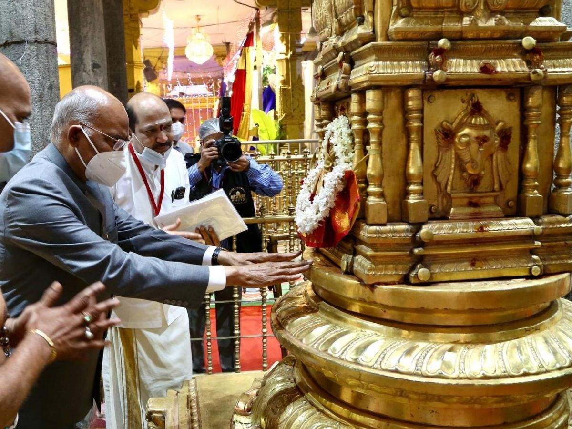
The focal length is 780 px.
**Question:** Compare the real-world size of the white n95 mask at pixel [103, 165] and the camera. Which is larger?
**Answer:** Regardless of how they appear in the image, the bigger of the white n95 mask at pixel [103, 165] and the camera is the camera.

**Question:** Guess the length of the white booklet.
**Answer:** From one end to the other, the white booklet is roughly 32 cm.

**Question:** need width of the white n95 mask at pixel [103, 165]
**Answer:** The white n95 mask at pixel [103, 165] is approximately 13 cm in width.

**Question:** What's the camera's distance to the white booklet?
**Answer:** The white booklet has a depth from the camera of 293 cm.

